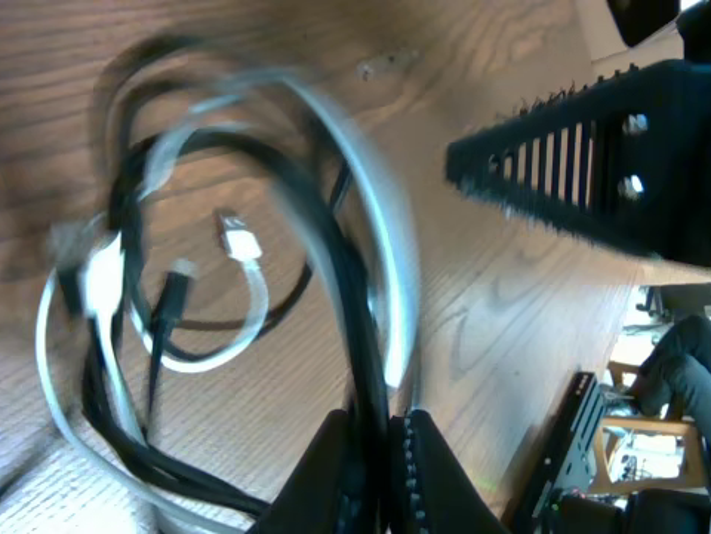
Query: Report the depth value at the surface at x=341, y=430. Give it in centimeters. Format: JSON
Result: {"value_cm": 8.2}
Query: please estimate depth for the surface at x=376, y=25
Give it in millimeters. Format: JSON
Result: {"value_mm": 380}
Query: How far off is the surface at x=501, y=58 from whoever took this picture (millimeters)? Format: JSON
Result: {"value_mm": 526}
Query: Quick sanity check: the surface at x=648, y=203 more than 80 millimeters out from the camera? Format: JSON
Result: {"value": true}
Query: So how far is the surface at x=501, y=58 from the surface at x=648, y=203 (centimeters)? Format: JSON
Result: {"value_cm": 44.4}
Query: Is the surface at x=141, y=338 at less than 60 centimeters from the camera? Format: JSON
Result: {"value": true}
